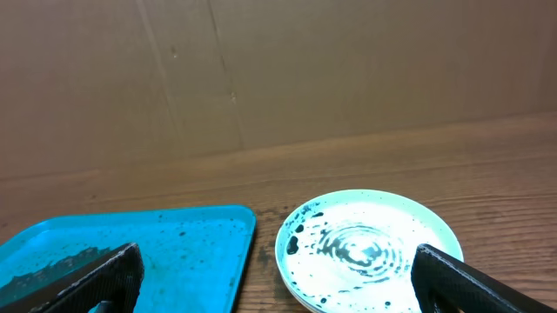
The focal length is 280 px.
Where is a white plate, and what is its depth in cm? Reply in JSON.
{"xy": [351, 236], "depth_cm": 32.8}
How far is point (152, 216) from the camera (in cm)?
45.2
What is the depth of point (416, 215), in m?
0.331
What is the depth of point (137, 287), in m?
0.092
